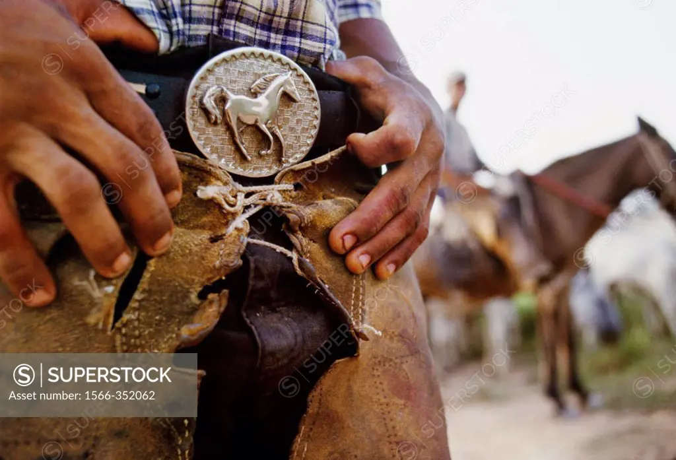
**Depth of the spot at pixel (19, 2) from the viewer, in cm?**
About 43.6 cm.

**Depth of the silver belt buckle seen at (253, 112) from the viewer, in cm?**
About 51.5 cm.

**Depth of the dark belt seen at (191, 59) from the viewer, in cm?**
About 52.5 cm.

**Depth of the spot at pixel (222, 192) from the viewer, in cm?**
About 50.9 cm.

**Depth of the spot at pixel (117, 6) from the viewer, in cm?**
About 50.4 cm.

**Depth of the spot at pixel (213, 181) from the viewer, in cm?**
About 50.8 cm.

